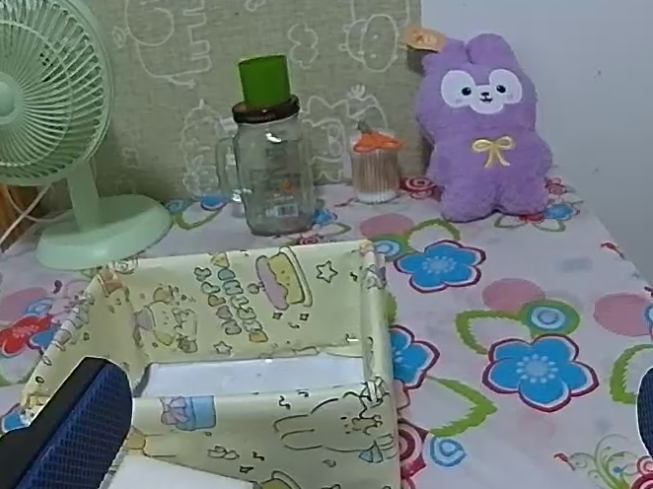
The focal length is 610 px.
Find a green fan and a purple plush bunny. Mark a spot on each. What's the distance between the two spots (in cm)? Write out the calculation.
Green fan: at (14, 59), depth ≈ 48.1 cm
Purple plush bunny: at (490, 162), depth ≈ 62.5 cm
Gap across the image ≈ 46.4 cm
Depth gap = 62.5 - 48.1 = 14.4 cm
Distance = sqrt(gap across the image^2 + depth gap^2) = sqrt(46.4^2 + 14.4^2) = 48.6 cm
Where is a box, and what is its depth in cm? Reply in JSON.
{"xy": [288, 331], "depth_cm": 41.8}
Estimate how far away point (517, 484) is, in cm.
31.4
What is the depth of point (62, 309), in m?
0.532
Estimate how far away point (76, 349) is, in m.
0.329
